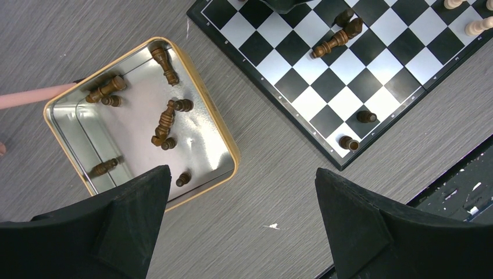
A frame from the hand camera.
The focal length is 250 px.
Still short of the board at (377, 74) after the jaws advance 0.09 m straight ahead?
[1] Yes
[2] No
1
Compute the distance along the gripper's forward axis from the finger tips to the dark pawn at (365, 116).
[1] 0.24 m
[2] 0.13 m
2
Measure the sideways offset of the dark pawn at (365, 116) from the jaws.
[1] 0.15 m to the right
[2] 0.15 m to the left
1
Relative to my gripper, is the board at (377, 74) on the left or the right?
[1] right
[2] left
1
